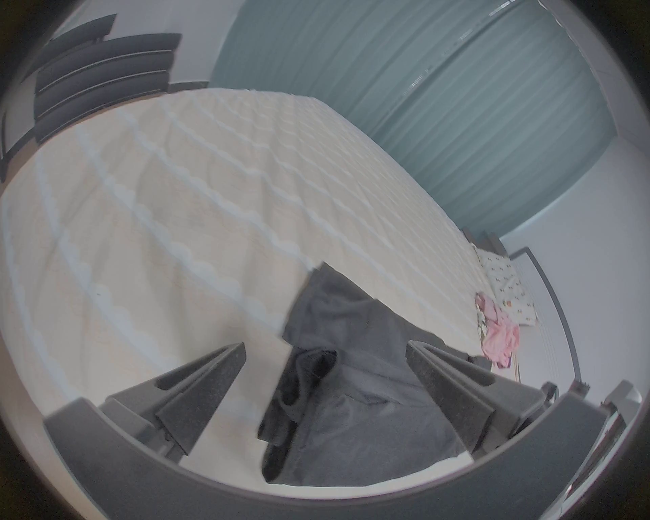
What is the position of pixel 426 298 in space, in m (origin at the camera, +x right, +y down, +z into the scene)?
(0.210, 0.078, 0.326)

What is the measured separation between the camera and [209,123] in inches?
9.16

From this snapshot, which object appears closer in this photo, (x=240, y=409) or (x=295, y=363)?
(x=240, y=409)

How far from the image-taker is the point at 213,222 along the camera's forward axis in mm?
161

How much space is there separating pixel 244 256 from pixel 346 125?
972mm

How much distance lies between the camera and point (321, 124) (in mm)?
555

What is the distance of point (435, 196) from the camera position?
52.72 inches

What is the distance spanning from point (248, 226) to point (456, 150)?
1.622 metres

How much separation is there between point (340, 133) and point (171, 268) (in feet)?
2.478

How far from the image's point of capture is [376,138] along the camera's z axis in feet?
3.843

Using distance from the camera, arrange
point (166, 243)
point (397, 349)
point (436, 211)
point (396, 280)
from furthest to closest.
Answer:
1. point (436, 211)
2. point (396, 280)
3. point (397, 349)
4. point (166, 243)

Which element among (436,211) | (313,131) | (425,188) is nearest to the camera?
(313,131)

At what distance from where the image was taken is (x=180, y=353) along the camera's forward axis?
92 millimetres

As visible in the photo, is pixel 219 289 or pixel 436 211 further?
pixel 436 211

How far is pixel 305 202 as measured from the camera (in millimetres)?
256

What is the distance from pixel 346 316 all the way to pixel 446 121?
157.8 cm

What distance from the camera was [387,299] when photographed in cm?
25.4

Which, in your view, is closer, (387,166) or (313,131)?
(313,131)

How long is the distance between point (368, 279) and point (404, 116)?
1.420m

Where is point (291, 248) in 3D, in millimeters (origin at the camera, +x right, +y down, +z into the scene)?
(-37, -14, 199)

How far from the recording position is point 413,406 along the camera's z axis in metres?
0.165

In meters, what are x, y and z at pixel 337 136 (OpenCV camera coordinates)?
(0.049, -0.459, 0.565)

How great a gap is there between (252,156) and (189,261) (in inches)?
8.05
